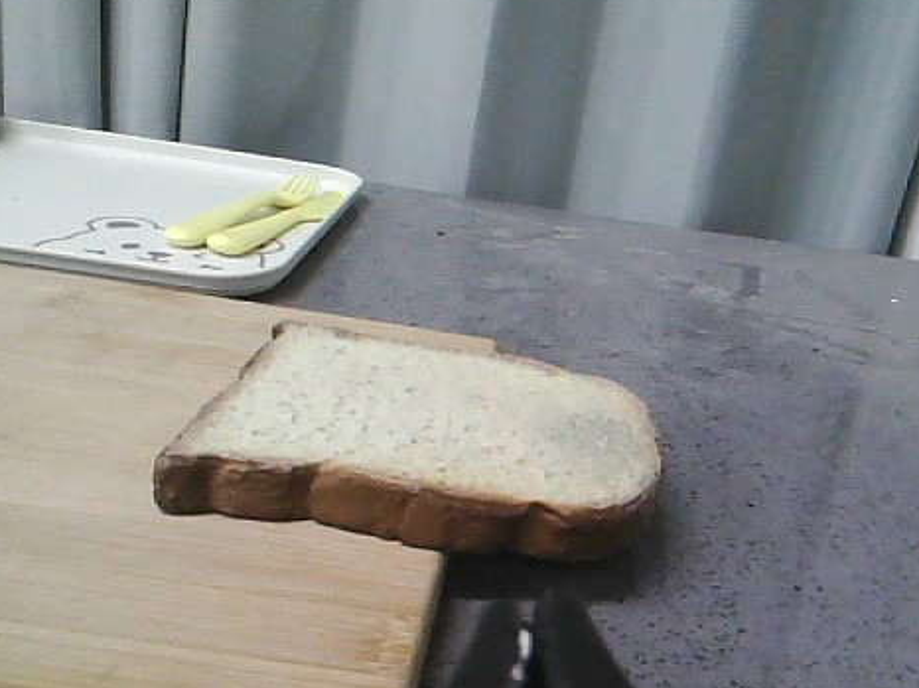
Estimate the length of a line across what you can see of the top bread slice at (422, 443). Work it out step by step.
True size ≈ 13.6 cm
Edge pixels: (200, 412), (657, 476)
Size in the image = √((657 - 200)² + (476 - 412)²) = 461 px
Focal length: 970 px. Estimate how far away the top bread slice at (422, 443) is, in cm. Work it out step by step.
Distance from the camera = focal length × true size / size in the image = 970 × 13.6 / 461 = 28.6 cm
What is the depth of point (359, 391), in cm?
31.2
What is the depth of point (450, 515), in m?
0.26
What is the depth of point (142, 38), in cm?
70.9
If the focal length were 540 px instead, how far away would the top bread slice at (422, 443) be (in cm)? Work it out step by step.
Distance from the camera = focal length × true size / size in the image = 540 × 13.6 / 461 = 15.9 cm
